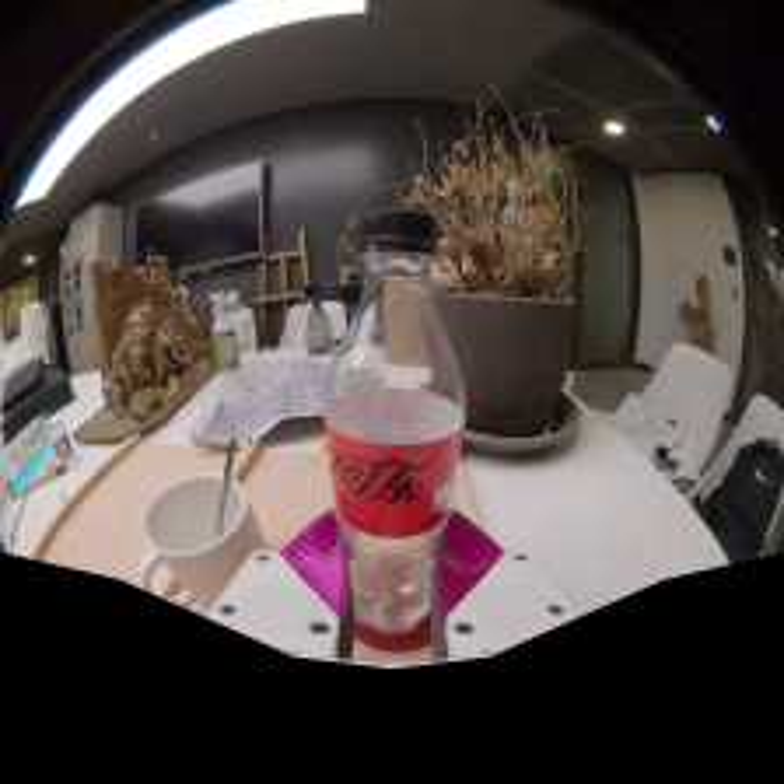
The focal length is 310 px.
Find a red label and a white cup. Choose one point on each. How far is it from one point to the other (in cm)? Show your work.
Red label: at (393, 491), depth ~ 9.7 cm
White cup: at (180, 526), depth ~ 18.1 cm
Gap in the image plane ~ 18.9 cm
Depth gap = 18.1 - 9.7 = 8.4 cm
Total distance = sqrt(gap in the image plane**2 + depth gap**2) = sqrt(18.9**2 + 8.4**2) = 20.7 cm
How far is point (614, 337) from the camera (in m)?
2.870
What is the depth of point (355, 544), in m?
0.114
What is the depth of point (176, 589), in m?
0.165
